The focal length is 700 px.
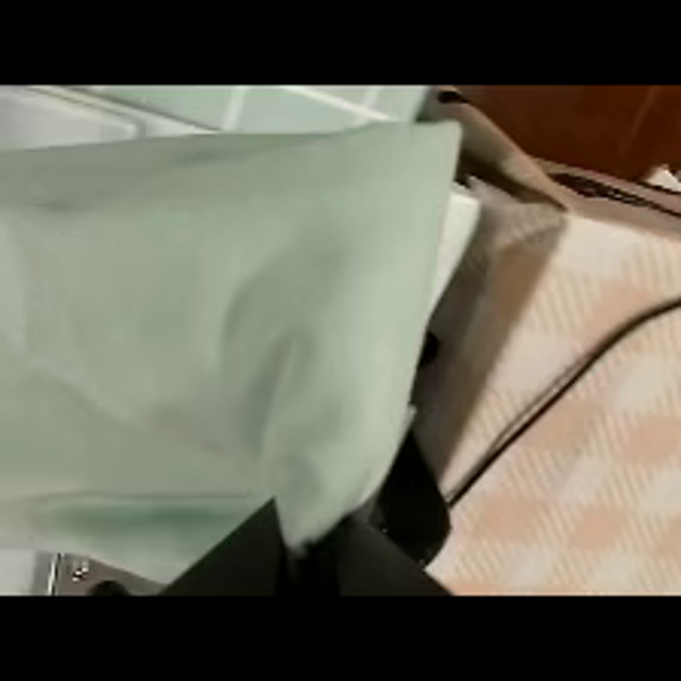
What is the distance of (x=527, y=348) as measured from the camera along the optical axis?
35.6 cm

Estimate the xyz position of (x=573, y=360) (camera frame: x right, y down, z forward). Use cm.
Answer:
(14.5, -1.0, 36.3)

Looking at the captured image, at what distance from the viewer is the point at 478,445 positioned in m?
0.386

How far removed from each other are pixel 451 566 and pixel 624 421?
12.8 centimetres

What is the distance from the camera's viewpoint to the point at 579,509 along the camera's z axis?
0.412 meters

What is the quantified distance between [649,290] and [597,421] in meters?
0.076

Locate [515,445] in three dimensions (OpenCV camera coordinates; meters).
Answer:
(0.122, 0.037, 0.386)

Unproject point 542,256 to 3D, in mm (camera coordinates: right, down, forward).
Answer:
(120, -59, 339)

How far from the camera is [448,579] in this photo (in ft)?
1.363

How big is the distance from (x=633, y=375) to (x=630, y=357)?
12mm

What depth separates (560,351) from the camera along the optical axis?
1.178 ft

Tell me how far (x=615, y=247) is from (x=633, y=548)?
201mm

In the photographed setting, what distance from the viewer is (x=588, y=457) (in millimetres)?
395

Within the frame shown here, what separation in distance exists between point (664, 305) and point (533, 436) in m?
0.093

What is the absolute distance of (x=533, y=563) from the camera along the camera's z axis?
425 millimetres

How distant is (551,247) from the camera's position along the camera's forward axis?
337 mm

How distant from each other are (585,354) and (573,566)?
0.148 meters

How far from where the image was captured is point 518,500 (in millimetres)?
402
